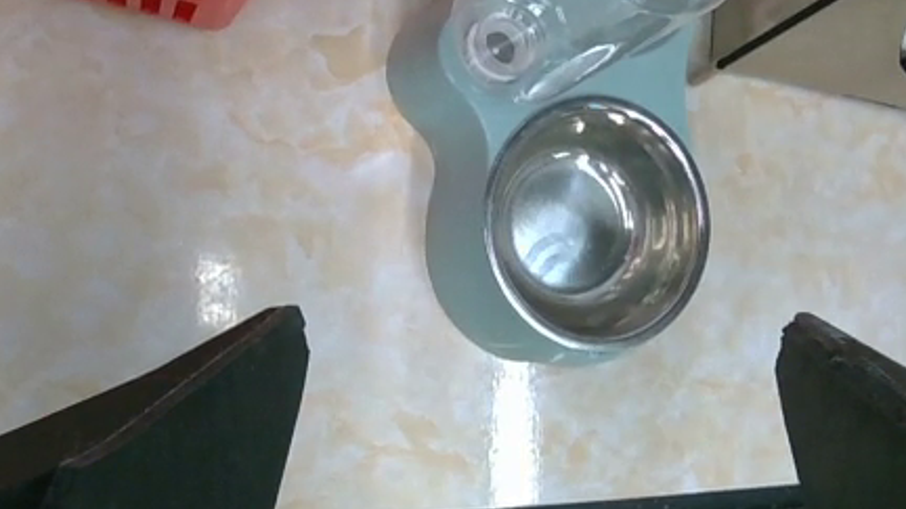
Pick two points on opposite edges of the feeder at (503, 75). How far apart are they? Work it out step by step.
Real size ~ 16.3 cm
Endpoints: (389, 60), (684, 101)
Size in the image = sqrt((684 - 389)**2 + (101 - 60)**2) = 298 px
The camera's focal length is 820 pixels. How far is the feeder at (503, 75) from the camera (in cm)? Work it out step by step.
Depth = focal length * real size / size in the image = 820 * 16.3 / 298 = 44.9 cm
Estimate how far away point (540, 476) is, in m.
0.463
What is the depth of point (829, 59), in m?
0.505
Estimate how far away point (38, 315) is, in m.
0.371
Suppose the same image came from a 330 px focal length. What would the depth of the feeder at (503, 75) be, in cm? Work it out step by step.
Depth = focal length * real size / size in the image = 330 * 16.3 / 298 = 18.1 cm
